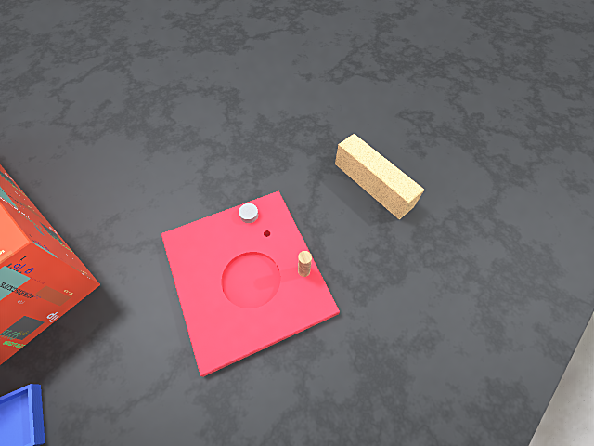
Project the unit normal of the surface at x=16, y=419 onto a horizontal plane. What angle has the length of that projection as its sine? 0 degrees
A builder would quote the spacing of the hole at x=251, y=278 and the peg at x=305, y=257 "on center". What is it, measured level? 45 mm
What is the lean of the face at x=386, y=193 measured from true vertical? 0 degrees
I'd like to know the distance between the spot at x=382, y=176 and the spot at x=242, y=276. 155 mm
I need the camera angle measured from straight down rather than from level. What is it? 29 degrees
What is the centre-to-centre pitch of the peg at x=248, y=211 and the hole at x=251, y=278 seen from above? 62 mm
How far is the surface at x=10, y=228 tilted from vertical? 89 degrees
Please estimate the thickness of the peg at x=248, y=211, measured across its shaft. 17 mm
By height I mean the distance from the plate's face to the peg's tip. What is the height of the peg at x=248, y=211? 7 mm
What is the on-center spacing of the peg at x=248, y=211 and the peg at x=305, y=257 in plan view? 75 mm
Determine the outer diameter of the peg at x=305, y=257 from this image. 11 mm
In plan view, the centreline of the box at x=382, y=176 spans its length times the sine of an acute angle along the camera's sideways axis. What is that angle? 41 degrees
